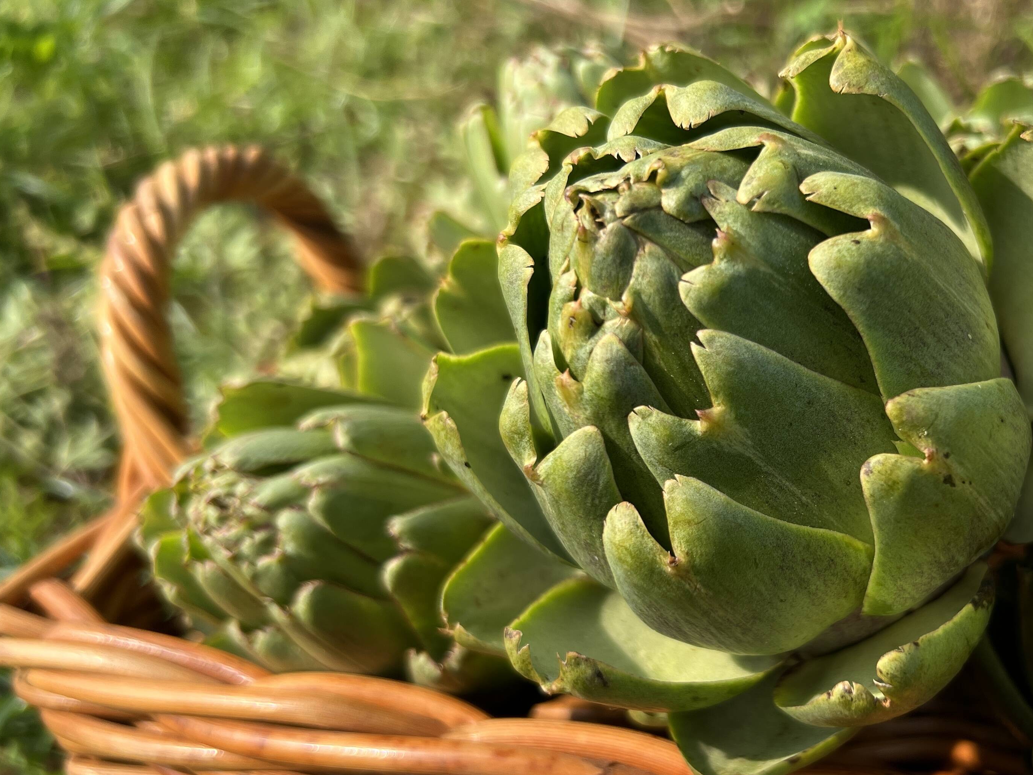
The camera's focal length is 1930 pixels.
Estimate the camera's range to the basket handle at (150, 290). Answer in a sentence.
The z-distance from the camera to the basket handle at (150, 290) is 0.413 metres.
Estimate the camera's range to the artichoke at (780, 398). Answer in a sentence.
The z-distance from the camera to the artichoke at (780, 398) is 0.296 metres.
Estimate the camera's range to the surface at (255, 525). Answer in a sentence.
The z-distance from the camera to the surface at (255, 525) is 0.352 metres.
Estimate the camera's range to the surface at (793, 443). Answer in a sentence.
The z-distance from the camera to the surface at (793, 443) is 0.298 metres.
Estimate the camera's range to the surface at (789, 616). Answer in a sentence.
The z-distance from the camera to the surface at (789, 616) is 0.301 metres.
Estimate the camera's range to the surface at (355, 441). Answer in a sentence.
The z-distance from the camera to the surface at (355, 441) is 0.357 metres.
